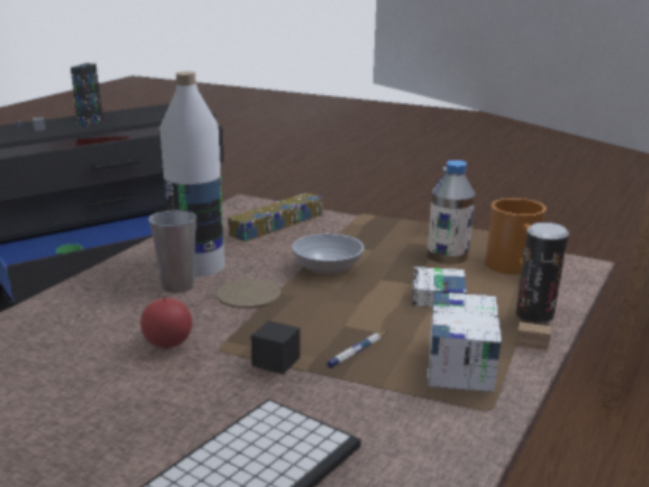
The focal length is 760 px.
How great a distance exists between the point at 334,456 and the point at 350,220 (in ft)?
2.448

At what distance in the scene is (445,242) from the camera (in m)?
1.266

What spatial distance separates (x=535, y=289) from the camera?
3.482 ft

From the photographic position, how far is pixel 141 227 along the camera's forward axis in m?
2.457

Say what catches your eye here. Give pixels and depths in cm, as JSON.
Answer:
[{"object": "bottle", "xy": [194, 170], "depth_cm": 115.8}, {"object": "cube", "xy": [275, 347], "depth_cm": 93.4}, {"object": "mug", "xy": [510, 233], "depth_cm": 121.8}]

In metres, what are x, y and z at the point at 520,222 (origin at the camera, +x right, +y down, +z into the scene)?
(0.302, -0.031, 1.208)

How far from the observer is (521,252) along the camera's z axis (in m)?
1.226

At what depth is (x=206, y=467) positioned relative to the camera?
0.751m

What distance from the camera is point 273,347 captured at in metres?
0.935

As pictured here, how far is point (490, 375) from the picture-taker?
0.909 m

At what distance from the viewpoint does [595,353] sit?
2424 mm

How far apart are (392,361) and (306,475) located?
27.1cm

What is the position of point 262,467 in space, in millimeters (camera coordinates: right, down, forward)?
(-62, 226, 749)
